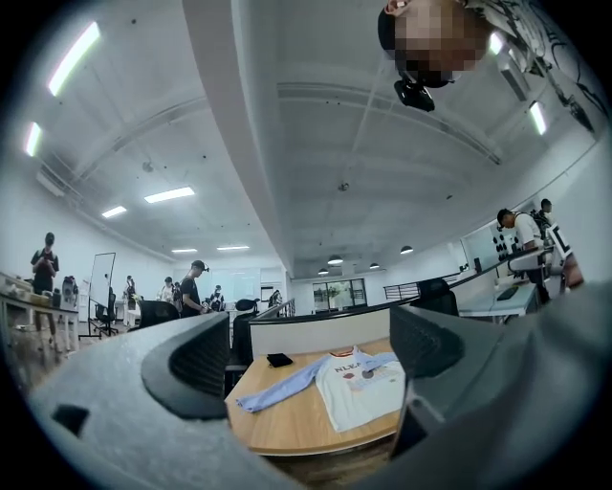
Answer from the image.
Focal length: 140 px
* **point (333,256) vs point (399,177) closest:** point (399,177)
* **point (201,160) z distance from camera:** 2.16 metres
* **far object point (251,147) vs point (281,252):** point (281,252)
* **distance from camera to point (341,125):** 1.98 metres
